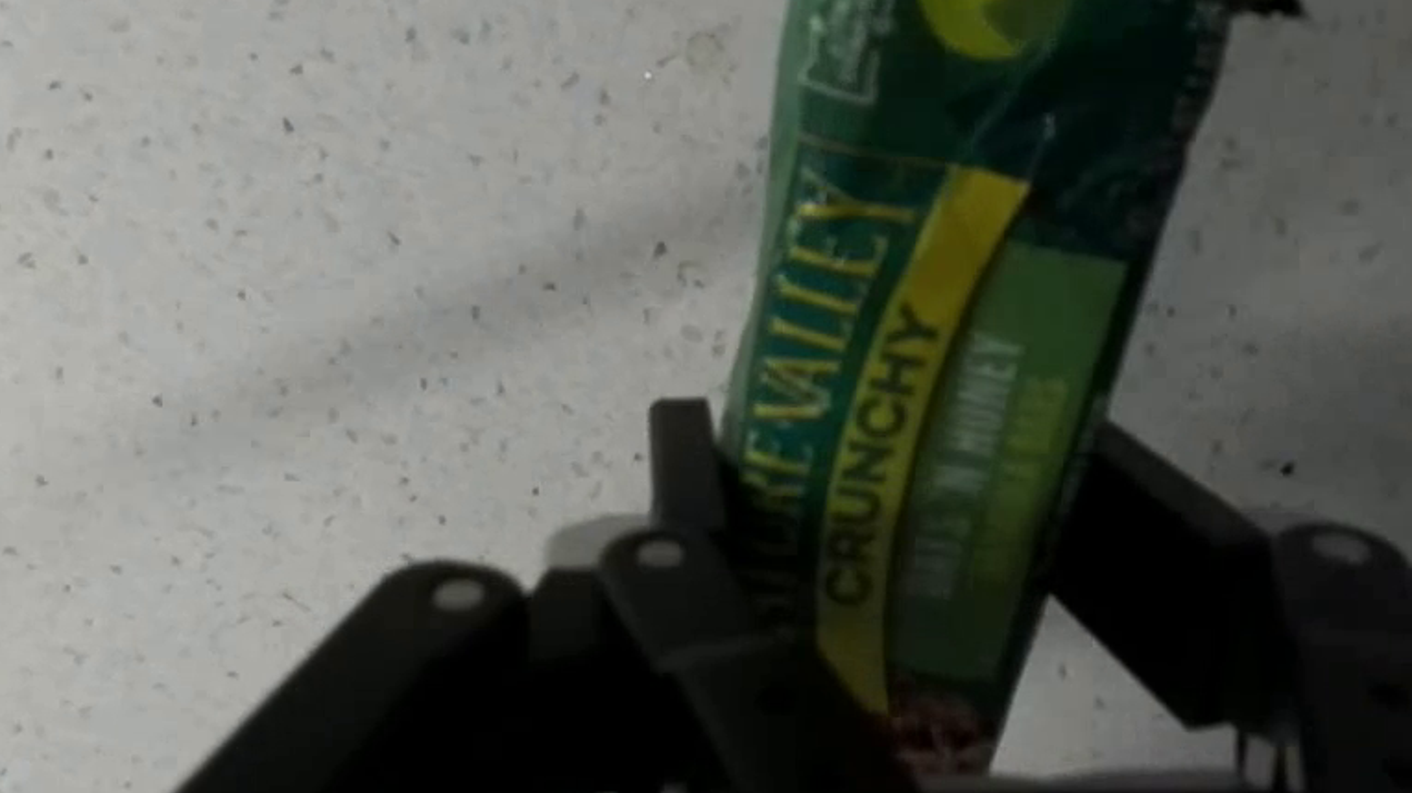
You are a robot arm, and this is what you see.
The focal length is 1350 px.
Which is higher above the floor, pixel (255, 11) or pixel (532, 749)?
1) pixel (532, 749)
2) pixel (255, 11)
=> 1)
